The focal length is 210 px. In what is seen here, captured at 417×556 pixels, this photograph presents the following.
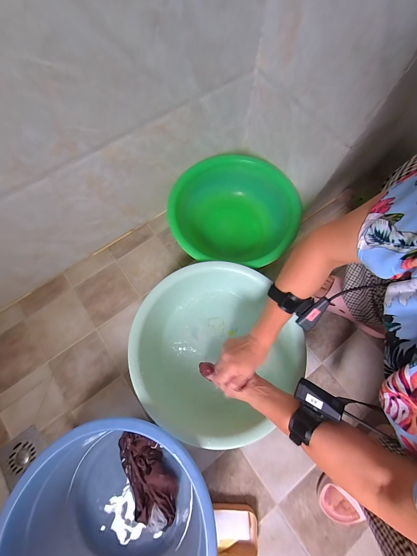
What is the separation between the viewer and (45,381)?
561 mm

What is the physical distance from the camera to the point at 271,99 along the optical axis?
0.504 metres

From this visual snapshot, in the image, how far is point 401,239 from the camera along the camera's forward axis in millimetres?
233

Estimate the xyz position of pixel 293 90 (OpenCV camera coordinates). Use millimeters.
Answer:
(179, -392, 443)

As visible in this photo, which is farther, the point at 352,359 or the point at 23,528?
the point at 352,359

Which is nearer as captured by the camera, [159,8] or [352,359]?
[159,8]

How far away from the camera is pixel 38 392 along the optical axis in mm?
556

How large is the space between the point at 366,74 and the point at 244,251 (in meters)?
0.442

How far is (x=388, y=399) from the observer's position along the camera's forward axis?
0.294 m

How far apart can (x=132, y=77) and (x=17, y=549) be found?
0.850 metres

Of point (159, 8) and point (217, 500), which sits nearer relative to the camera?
point (159, 8)

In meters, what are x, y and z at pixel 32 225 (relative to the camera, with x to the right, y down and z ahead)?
(-0.390, -0.117, 0.469)

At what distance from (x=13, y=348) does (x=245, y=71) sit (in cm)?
93.7

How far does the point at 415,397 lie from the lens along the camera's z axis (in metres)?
0.248

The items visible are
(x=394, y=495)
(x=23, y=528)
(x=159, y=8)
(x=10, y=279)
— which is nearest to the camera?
(x=394, y=495)

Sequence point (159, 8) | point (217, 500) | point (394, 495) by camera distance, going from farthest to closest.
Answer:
point (217, 500)
point (159, 8)
point (394, 495)

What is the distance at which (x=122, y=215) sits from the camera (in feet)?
2.044

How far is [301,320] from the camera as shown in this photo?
39.2 centimetres

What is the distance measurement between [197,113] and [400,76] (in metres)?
0.376

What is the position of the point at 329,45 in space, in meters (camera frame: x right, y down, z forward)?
(0.205, -0.394, 0.360)

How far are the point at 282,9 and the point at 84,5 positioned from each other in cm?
31.0

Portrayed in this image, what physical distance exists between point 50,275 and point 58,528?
0.588 metres

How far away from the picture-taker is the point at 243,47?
467 millimetres
